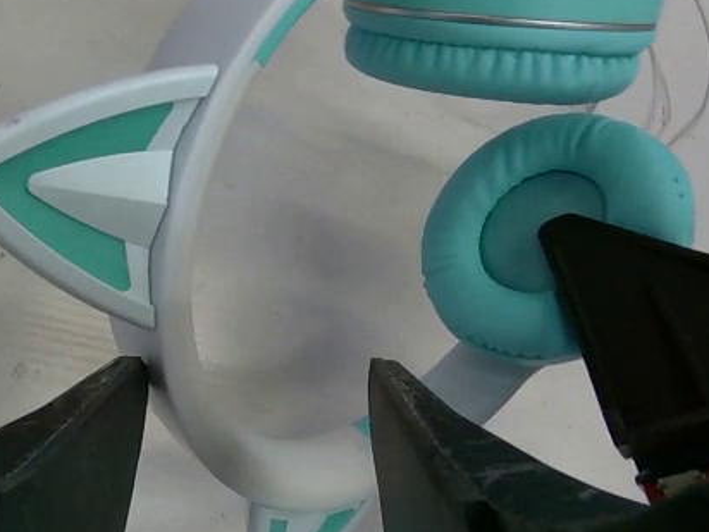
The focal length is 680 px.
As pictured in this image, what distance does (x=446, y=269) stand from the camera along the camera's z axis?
239mm

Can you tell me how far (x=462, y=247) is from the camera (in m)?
0.240

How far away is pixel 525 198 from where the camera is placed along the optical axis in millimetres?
238

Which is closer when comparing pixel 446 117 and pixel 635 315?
pixel 635 315

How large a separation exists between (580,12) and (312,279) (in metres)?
0.192

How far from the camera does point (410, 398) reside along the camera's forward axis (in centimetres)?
12.2

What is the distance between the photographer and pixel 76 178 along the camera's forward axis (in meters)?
0.113

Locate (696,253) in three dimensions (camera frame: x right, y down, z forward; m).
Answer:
(0.093, -0.003, 0.195)

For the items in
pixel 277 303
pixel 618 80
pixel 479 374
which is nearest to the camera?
pixel 618 80

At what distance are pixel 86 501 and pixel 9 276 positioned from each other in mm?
179

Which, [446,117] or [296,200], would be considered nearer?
[296,200]

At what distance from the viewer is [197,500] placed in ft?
0.905

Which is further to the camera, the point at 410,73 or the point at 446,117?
the point at 446,117

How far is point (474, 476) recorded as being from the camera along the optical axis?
0.085 meters

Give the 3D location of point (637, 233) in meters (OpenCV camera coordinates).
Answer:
(0.083, -0.009, 0.210)

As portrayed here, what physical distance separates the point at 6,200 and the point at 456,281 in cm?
15.9

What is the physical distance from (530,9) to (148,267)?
101 mm

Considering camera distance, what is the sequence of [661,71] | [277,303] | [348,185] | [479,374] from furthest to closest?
[661,71] > [348,185] > [277,303] > [479,374]

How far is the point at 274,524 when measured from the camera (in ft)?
0.638

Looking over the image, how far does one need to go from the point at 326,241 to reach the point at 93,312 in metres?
0.118

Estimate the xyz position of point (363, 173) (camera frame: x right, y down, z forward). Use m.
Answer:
(0.004, -0.047, 0.353)

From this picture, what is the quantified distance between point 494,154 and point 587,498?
180 millimetres

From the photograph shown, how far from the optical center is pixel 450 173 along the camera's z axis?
0.384m
